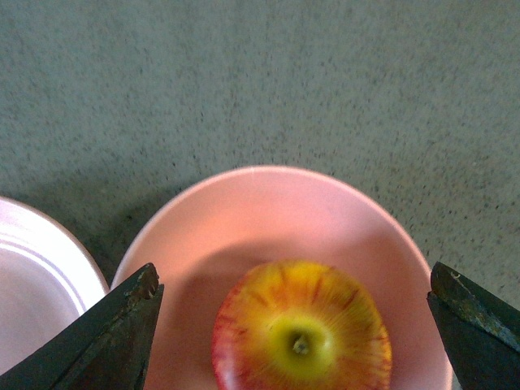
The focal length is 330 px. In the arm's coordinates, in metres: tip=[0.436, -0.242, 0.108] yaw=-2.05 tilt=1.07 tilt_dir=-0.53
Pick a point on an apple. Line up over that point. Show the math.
Apple: pixel (302, 336)
Where the gripper would land: (277, 286)
Gap right in the picture ≈ 0.009 m
Gap up in the picture ≈ -0.017 m
Picture right, in the arm's axes = (cos(yaw), sin(yaw)) = (cos(-2.05), sin(-2.05)) = (-0.461, -0.887)
Picture up, in the arm's axes = (-sin(yaw), cos(yaw)) = (0.887, -0.461)
Move = gap right × picture right + gap up × picture up = 0.009 × (-0.461, -0.887) + (-0.017) × (0.887, -0.461) = (-0.019, 0.000) m
Goal = tip + move = (0.436, -0.242) + (-0.019, 0.000) = (0.417, -0.242) m
Length of the move = √((-0.019)² + 0.000²) = 0.019 m
Lined up to begin with (within 0.02 m)? 0.019 < 0.02, so yes
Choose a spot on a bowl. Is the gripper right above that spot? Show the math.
Bowl: pixel (268, 204)
Where the gripper would land: (277, 286)
Gap right in the picture ≈ 0.000 m
Gap up in the picture ≈ 0.047 m
Picture right, in the arm's axes = (cos(yaw), sin(yaw)) = (cos(-2.05), sin(-2.05)) = (-0.461, -0.887)
Picture up, in the arm's axes = (-sin(yaw), cos(yaw)) = (0.887, -0.461)
Move = gap right × picture right + gap up × picture up = 0.000 × (-0.461, -0.887) + 0.047 × (0.887, -0.461) = (0.042, -0.022) m
Goal = tip + move = (0.436, -0.242) + (0.042, -0.022) = (0.478, -0.264) m
Length of the move = √(0.042² + (-0.022)²) = 0.047 m
Lined up (within 0.02 m)? 0.047 ≥ 0.02, so no
